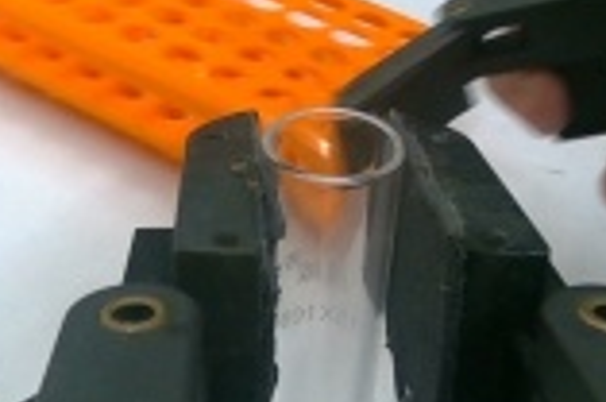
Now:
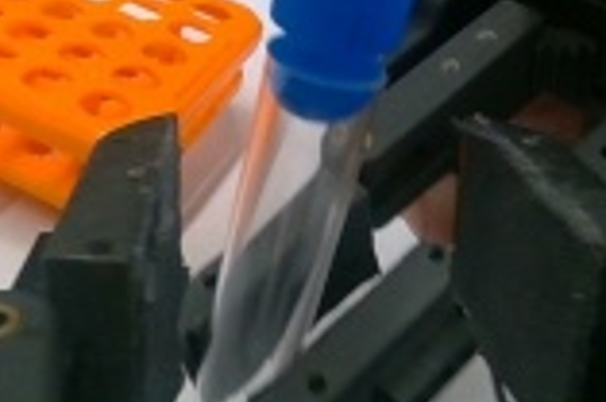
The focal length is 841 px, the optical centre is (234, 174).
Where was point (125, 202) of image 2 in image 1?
on the gripper
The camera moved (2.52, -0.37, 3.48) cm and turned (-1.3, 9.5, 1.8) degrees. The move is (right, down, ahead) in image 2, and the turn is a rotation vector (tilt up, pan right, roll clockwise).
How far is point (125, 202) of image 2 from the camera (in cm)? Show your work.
In image 1: it moves with the camera, so can't triangulate
Depth: about 8.3 cm
